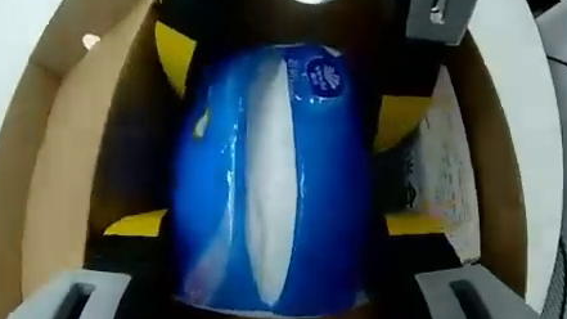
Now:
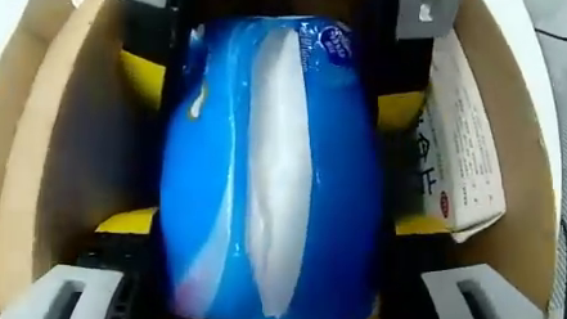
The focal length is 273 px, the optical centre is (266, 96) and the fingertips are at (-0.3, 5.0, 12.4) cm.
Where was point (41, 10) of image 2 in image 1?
[55, 44]
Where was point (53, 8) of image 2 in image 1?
[66, 43]
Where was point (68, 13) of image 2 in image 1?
[83, 52]
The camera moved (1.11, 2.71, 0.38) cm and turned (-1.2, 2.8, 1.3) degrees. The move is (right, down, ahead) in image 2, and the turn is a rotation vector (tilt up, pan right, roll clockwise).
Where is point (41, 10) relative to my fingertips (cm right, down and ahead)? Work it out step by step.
In image 1: (55, 44)
Lens distortion: too large to triangulate
Depth: about 14.7 cm
Right of the camera: about -17.1 cm
Down from the camera: about -6.5 cm
From the fingertips = (right, down, depth) - fingertips = (-17.1, -6.5, 14.7) - (-0.3, 5.0, 12.4) = (-16.8, -11.5, 2.3) cm
If I closed now, would that point be between the fingertips? no
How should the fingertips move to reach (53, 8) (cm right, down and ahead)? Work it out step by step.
In image 1: (66, 43)
Lens distortion: too large to triangulate
Depth: about 14.7 cm
Right of the camera: about -15.6 cm
Down from the camera: about -6.4 cm
From the fingertips = (right, down, depth) - fingertips = (-15.6, -6.4, 14.7) - (-0.3, 5.0, 12.4) = (-15.3, -11.4, 2.3) cm
If I closed now, would that point be between the fingertips? no
